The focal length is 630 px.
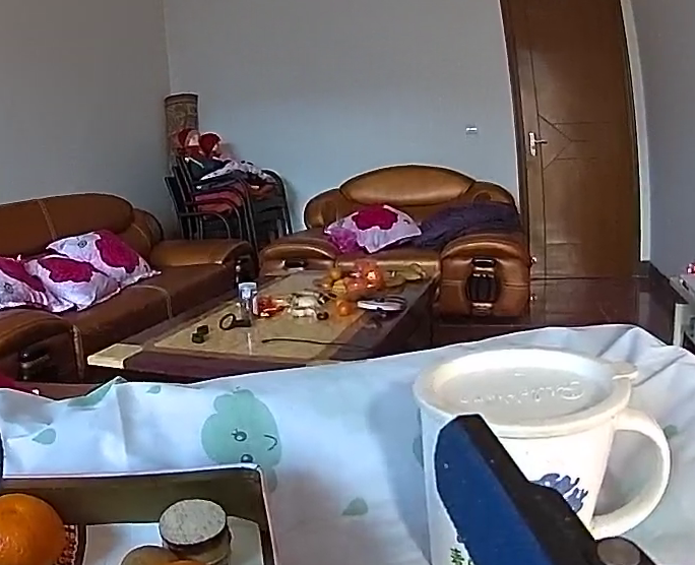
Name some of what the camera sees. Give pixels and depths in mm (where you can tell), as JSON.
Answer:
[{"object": "white lidded mug", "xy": [524, 466]}, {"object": "small cork-lidded jar", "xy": [194, 529], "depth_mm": 275}]

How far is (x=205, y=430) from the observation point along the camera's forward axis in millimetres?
351

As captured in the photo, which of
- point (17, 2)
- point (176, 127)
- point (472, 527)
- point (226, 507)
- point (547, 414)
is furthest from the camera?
point (176, 127)

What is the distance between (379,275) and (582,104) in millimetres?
2738

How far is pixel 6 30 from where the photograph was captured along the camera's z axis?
3.003 meters

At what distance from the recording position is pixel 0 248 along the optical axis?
264.2 centimetres

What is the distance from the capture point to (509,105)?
4218 mm

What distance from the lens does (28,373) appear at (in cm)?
199.2

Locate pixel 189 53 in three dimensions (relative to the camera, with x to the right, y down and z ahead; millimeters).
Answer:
(-1212, -1830, 4624)

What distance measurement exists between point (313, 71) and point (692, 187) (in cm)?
277.5

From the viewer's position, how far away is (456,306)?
3406 millimetres

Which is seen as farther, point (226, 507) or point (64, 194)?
point (64, 194)

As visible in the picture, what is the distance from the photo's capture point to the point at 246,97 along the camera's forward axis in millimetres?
4587

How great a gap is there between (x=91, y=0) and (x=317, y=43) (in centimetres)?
167.6

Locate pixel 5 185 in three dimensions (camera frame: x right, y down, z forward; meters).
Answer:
(-1.868, -0.533, 3.043)

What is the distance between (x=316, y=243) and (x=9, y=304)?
6.364 ft

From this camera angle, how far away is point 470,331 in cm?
328.2

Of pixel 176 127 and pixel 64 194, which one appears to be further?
pixel 176 127
